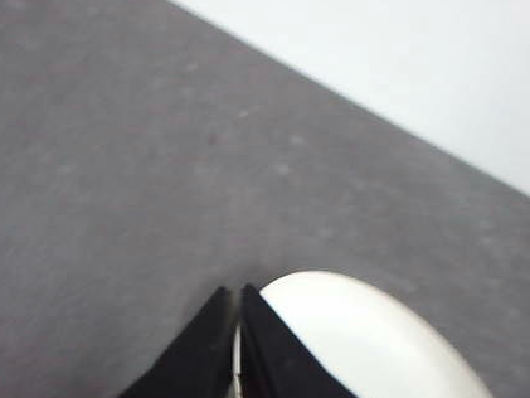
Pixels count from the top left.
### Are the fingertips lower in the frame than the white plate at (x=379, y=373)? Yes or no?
No.

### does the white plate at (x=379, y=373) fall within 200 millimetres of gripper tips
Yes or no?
No.

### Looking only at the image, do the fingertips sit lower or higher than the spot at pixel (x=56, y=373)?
Higher.

